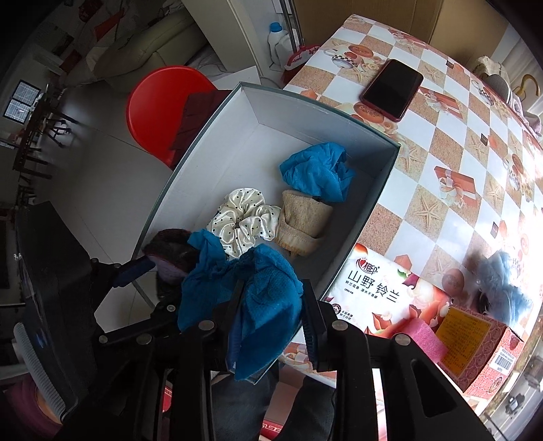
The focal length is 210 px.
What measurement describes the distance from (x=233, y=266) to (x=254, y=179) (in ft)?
0.589

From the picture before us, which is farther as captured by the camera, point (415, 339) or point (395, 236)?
point (395, 236)

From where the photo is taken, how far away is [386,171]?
178mm

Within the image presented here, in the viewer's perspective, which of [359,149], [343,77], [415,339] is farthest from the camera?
[343,77]

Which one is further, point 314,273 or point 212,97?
point 212,97

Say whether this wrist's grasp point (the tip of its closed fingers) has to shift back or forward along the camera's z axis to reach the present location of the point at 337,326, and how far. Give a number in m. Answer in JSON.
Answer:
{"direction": "back", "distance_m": 0.052}

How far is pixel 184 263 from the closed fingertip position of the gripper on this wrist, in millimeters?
88

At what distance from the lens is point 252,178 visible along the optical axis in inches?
11.58

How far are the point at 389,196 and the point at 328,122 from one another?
13.2 centimetres

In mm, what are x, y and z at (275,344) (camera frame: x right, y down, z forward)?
(1, 57, 96)

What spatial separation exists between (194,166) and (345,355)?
24.6 centimetres

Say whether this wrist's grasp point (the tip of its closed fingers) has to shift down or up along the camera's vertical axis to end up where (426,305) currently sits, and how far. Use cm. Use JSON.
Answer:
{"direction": "down", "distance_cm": 4.5}

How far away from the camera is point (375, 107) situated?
0.853ft

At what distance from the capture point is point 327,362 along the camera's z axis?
0.067m

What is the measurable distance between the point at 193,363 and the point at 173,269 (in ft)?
0.416

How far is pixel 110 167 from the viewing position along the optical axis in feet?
3.749

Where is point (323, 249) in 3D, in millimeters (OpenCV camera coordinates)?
(64, 23, 266)

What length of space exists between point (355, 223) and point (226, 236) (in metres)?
0.157

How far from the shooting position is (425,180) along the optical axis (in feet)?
0.802

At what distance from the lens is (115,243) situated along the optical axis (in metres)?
1.083

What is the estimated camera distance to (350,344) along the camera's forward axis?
0.066 metres

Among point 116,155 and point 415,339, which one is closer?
point 415,339

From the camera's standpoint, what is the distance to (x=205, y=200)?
0.976ft

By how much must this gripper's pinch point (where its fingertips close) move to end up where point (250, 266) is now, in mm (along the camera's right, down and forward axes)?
(-16, -14, 4)

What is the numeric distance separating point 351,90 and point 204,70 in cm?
126.3

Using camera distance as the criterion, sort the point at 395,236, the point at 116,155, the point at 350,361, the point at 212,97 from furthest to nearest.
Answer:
1. the point at 116,155
2. the point at 212,97
3. the point at 395,236
4. the point at 350,361

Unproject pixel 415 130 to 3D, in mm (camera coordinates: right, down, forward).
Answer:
(228, -164, 251)
